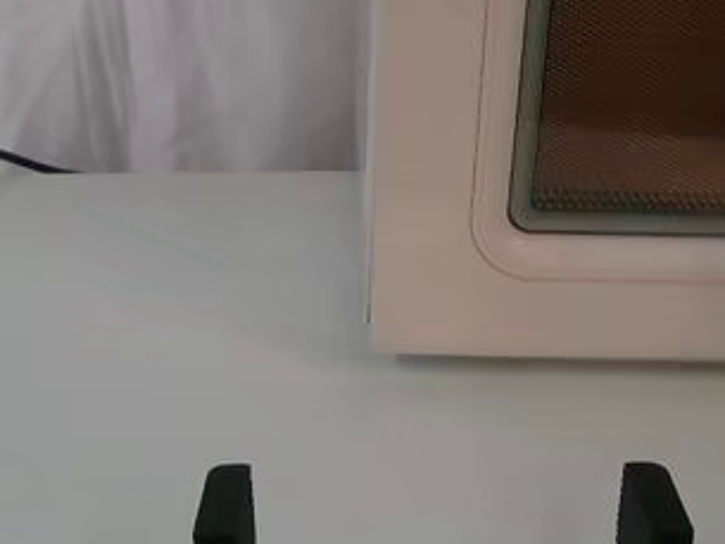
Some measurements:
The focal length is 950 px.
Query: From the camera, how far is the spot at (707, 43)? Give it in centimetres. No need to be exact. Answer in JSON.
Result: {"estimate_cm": 35}
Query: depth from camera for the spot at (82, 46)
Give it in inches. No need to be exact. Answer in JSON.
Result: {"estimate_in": 25}
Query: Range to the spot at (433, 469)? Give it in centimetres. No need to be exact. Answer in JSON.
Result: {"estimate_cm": 36}
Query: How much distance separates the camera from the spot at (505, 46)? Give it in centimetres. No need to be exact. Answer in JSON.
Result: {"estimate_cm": 34}
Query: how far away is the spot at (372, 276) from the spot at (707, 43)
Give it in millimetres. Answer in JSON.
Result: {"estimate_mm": 160}
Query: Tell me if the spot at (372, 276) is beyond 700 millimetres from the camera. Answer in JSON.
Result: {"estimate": false}
